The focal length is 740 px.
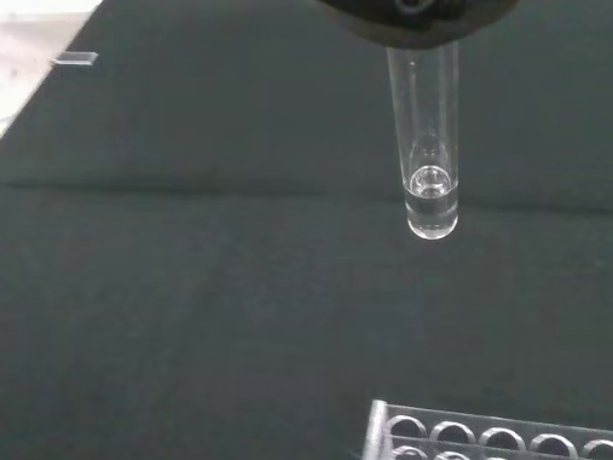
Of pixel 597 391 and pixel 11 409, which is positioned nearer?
pixel 597 391

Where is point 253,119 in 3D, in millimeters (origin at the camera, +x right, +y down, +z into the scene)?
(-48, -100, 667)

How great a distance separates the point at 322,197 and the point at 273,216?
0.135 ft

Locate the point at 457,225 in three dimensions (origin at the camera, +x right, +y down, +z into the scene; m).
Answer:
(0.112, -0.003, 0.546)

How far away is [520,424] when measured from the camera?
0.43 meters

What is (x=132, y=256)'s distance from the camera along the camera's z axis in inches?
22.80

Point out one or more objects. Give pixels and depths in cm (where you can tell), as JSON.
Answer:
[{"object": "rack", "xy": [519, 455], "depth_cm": 42.3}, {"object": "tube", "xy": [426, 153]}]

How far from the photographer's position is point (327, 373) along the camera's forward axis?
0.48 meters

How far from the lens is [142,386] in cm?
50.0

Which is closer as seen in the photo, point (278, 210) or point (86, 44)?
point (278, 210)

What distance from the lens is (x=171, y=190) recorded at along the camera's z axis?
0.62m

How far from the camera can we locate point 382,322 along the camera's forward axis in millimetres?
501

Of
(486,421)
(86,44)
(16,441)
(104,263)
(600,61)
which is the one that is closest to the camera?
(486,421)

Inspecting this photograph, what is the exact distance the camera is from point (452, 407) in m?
0.45

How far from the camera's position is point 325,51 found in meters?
0.72

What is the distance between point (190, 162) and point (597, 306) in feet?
1.15

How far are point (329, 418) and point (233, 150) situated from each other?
271 millimetres

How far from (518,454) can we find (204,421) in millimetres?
192
